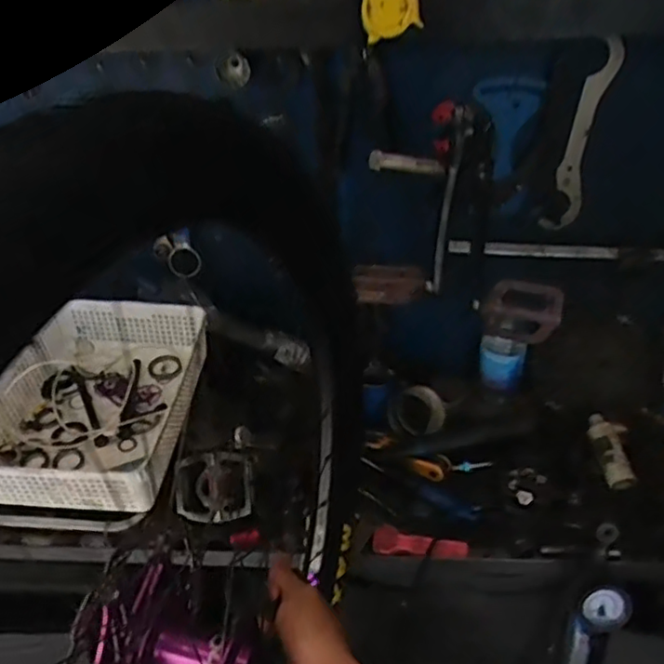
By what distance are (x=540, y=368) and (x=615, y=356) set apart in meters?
0.12

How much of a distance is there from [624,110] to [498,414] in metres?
0.48

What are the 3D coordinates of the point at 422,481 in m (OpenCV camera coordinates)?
(0.131, 0.217, 0.927)

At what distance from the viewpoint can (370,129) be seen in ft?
3.16

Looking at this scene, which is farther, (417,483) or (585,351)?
(585,351)

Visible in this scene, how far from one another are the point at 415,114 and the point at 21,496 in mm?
732

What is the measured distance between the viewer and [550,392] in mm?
1063

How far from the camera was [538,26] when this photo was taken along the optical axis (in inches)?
30.79

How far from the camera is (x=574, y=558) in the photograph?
793 mm

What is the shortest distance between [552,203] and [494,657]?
684 millimetres

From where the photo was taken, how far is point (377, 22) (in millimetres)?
674

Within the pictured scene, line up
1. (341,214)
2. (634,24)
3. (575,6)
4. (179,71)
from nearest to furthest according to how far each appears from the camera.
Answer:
(575,6), (634,24), (179,71), (341,214)

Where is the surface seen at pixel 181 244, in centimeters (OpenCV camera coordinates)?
(-24.4, -14.1, 104.6)

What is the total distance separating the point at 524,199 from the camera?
999 millimetres

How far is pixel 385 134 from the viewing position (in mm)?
959

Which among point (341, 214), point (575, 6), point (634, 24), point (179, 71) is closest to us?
point (575, 6)

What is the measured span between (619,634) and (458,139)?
2.018 feet

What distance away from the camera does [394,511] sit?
2.896ft

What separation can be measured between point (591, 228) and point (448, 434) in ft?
1.63

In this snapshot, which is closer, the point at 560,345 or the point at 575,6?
the point at 575,6

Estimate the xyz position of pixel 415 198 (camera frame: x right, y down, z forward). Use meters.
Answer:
(0.123, -0.197, 0.967)

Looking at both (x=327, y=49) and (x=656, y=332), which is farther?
(x=656, y=332)

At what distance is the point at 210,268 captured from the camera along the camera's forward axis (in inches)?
41.37
